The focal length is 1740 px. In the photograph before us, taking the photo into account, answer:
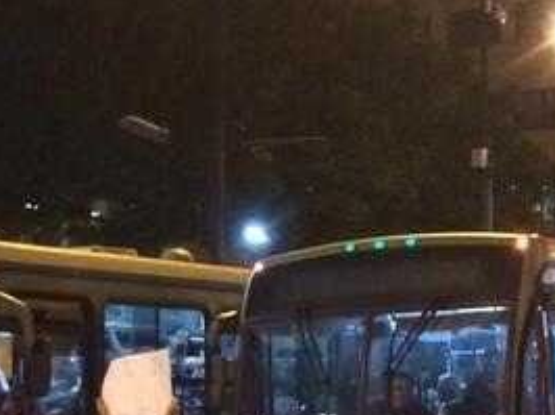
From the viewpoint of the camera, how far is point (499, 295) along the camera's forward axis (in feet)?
40.3

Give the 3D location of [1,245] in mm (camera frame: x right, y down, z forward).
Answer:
(-2126, 286, 13271)

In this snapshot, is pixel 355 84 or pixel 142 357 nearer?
pixel 142 357

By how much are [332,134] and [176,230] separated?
11.5ft

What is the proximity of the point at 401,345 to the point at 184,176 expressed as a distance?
18690 mm

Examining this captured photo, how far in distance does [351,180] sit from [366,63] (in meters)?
3.44

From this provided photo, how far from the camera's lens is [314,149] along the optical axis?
1228 inches

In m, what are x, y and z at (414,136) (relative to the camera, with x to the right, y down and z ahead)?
(2.63, -1.36, 33.88)

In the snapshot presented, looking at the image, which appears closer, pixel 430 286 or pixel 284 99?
pixel 430 286

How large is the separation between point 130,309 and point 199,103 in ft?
57.4

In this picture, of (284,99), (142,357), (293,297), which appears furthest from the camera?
(284,99)

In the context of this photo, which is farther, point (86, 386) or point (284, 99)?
point (284, 99)

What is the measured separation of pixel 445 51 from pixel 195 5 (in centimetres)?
620

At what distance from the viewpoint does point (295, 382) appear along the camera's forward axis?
1320 centimetres

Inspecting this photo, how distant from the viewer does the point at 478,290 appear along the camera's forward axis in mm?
12367

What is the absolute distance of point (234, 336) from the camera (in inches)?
630

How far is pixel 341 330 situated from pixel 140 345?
8.13 feet

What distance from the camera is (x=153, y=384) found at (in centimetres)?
1132

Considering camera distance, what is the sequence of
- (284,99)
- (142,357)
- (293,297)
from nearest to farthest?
(142,357) → (293,297) → (284,99)

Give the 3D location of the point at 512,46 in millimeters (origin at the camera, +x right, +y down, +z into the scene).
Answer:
(9017, -6166, 67894)

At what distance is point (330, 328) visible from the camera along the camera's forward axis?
43.0 ft

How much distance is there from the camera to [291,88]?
3206 cm

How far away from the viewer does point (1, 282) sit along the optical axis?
13.2m
